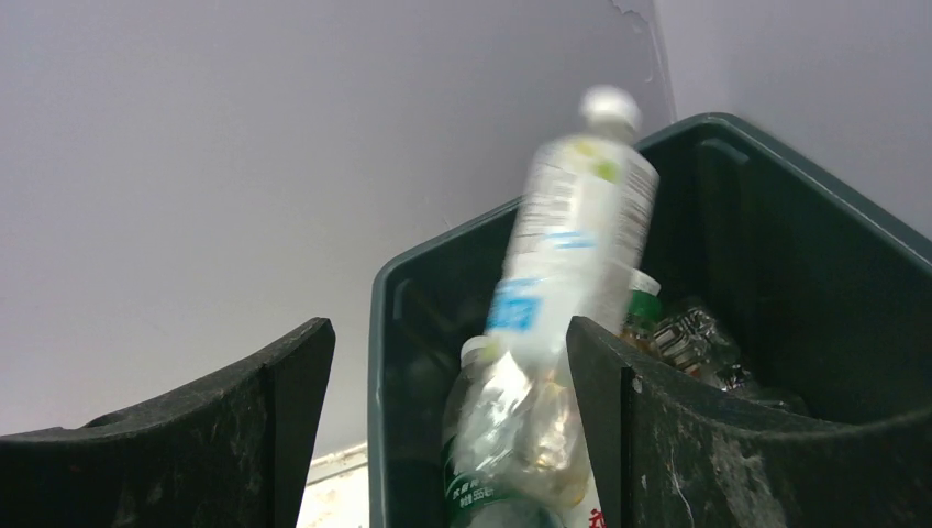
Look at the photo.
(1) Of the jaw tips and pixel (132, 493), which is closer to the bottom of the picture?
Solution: Pixel (132, 493) is closer to the bottom edge than the jaw tips.
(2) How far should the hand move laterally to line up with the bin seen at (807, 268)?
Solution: To line the gripper up with the bin seen at (807, 268), it needs to move 205 millimetres right.
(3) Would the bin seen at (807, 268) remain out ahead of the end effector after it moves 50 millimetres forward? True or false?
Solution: true
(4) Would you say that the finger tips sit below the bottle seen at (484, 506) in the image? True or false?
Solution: False.
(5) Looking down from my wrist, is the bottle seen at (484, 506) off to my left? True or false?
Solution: false
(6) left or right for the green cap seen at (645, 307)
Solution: Measured against the claw, the green cap seen at (645, 307) lies right.
